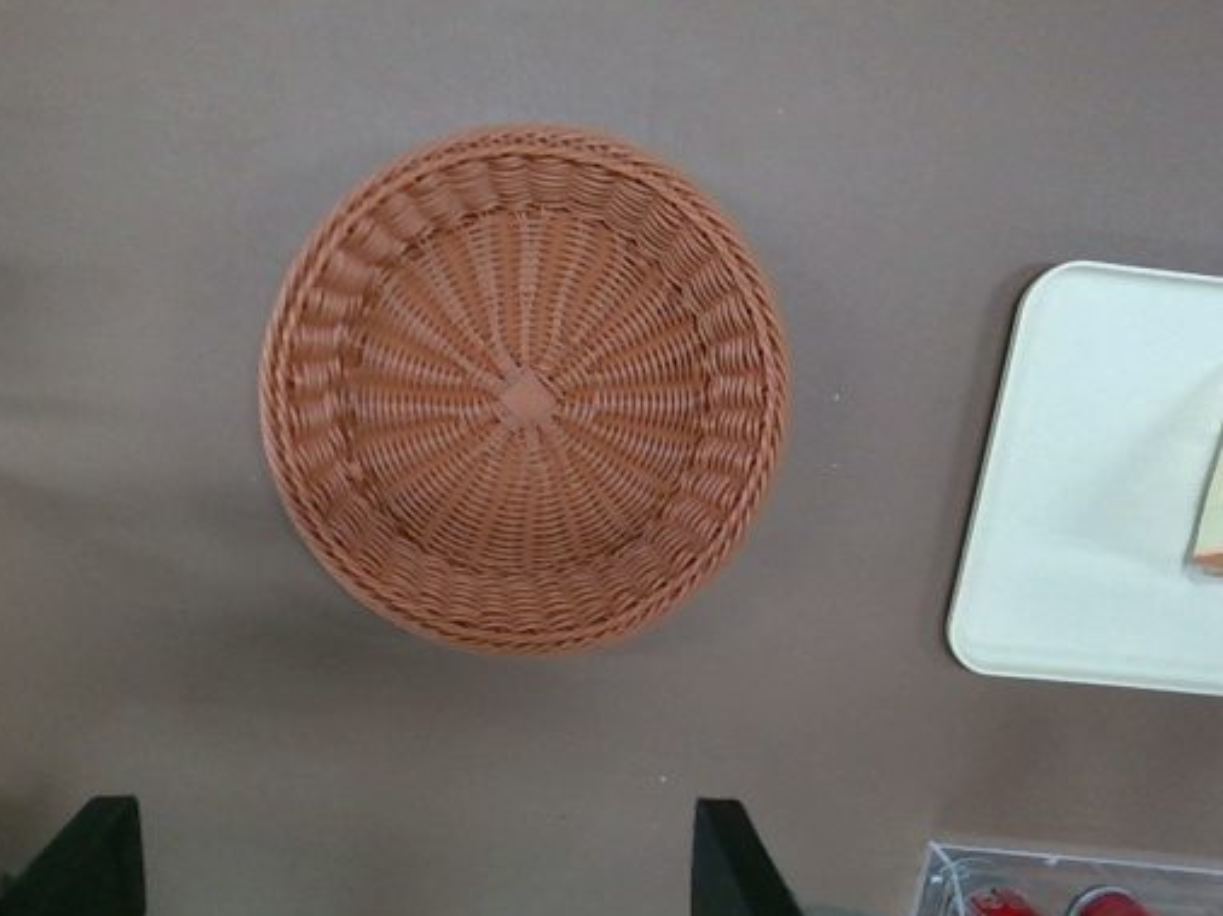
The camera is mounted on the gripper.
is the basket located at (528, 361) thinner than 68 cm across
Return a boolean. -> true
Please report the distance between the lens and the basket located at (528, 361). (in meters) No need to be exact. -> about 0.57 m
